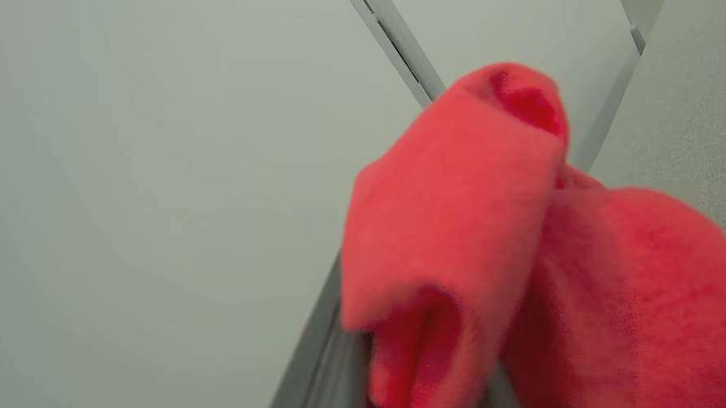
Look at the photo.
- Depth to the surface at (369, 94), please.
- 0.679m
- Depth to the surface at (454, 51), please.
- 0.794m
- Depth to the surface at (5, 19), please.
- 0.399m
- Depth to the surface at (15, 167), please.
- 0.410m
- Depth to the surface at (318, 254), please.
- 0.620m
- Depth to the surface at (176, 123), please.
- 0.501m
